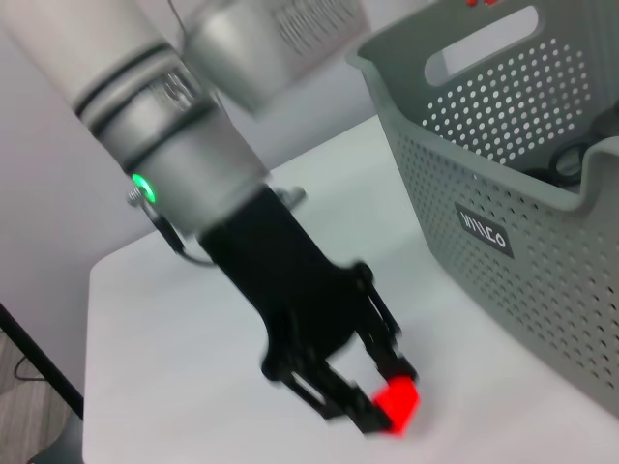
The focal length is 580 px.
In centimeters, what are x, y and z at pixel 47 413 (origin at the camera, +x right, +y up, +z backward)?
(-83.9, -56.2, -185.7)

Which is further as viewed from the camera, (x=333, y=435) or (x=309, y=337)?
(x=333, y=435)

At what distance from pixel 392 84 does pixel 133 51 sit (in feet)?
0.789

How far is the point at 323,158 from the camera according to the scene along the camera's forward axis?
0.793 meters

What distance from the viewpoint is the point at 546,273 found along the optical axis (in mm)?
308

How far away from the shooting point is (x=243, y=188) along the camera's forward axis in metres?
0.309

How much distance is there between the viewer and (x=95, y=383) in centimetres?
57.0

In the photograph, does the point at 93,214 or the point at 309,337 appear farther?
the point at 93,214

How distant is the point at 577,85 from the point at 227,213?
14.92 inches

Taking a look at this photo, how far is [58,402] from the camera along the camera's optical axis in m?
1.879

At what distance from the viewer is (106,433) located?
19.77 inches

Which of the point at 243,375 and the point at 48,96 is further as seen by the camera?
the point at 48,96

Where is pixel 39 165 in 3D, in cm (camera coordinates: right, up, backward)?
(-35.7, 8.9, -76.5)

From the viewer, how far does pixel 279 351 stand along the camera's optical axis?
0.326 metres

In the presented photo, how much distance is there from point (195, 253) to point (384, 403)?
0.418m

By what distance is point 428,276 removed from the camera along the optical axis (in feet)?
1.635

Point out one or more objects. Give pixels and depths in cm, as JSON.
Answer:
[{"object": "small red block", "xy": [396, 403], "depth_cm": 34.5}, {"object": "small black label", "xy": [483, 228], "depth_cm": 35.1}]

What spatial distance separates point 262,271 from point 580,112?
0.378m
